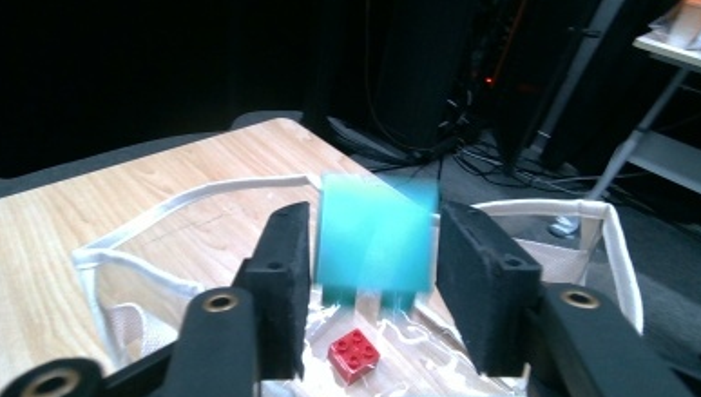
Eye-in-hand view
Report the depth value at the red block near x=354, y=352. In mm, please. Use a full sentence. The red block near x=354, y=352 is at a depth of 328 mm.
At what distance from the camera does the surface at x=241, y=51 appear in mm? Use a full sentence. The surface at x=241, y=51 lies at roughly 1431 mm from the camera.
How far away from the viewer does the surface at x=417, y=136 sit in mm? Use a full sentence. Seen from the camera, the surface at x=417, y=136 lies at a depth of 1709 mm.
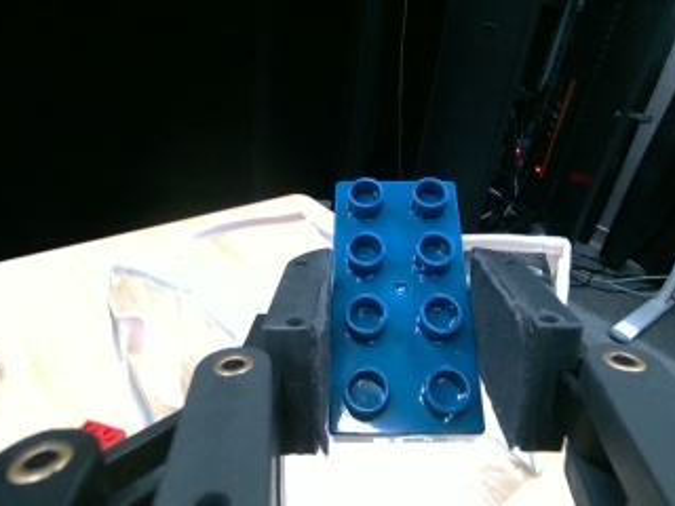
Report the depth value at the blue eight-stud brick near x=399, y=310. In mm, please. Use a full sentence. The blue eight-stud brick near x=399, y=310 is at a depth of 108 mm.
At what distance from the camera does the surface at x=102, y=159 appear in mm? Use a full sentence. The surface at x=102, y=159 lies at roughly 1338 mm from the camera.
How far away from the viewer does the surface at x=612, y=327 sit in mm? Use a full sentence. Seen from the camera, the surface at x=612, y=327 lies at a depth of 1623 mm.
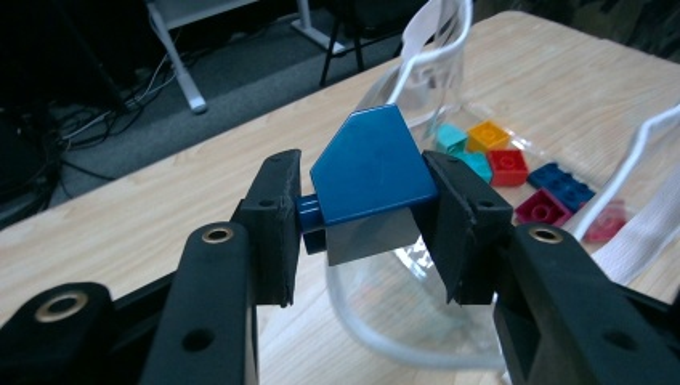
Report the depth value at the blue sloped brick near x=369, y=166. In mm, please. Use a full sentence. The blue sloped brick near x=369, y=166 is at a depth of 102 mm.
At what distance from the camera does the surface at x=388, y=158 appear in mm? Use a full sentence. The surface at x=388, y=158 lies at roughly 103 mm from the camera.
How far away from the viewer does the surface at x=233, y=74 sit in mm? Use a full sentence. Seen from the camera, the surface at x=233, y=74 lies at a depth of 1845 mm.
